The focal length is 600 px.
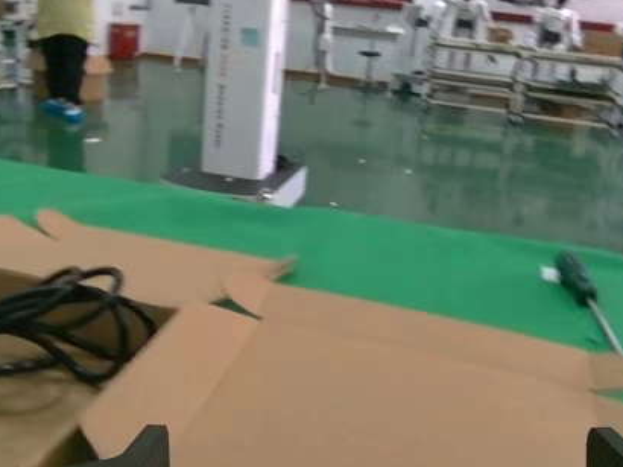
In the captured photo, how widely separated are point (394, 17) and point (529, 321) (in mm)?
6196

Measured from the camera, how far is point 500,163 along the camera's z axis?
4.366 m

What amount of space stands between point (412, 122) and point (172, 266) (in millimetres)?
4949

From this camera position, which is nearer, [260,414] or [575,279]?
[260,414]

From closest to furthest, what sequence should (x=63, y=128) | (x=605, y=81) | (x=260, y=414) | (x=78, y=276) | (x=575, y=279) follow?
(x=260, y=414), (x=78, y=276), (x=575, y=279), (x=63, y=128), (x=605, y=81)

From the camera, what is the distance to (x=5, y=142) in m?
3.787

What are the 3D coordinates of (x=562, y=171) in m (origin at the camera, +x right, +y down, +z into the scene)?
(1.853, -0.458, 4.294)

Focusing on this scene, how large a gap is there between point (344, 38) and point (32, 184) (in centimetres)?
596.9

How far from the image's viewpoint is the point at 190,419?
352 millimetres

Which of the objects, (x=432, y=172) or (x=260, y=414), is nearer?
(x=260, y=414)

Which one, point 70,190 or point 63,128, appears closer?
point 70,190

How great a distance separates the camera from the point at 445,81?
233.80 inches

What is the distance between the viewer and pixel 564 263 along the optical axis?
0.679 m

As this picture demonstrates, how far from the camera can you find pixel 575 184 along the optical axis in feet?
13.238

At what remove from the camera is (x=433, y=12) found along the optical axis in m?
5.866

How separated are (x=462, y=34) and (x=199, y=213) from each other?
18.574 ft

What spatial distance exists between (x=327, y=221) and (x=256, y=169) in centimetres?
186.2

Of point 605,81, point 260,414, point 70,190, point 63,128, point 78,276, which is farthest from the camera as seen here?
point 605,81

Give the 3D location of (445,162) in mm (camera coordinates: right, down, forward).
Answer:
(970, -516, 4240)

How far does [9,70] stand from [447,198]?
3.853 metres

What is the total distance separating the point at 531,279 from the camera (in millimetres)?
675

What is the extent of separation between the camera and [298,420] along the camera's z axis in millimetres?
365

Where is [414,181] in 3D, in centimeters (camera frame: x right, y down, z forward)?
(65.6, -33.2, 377.4)
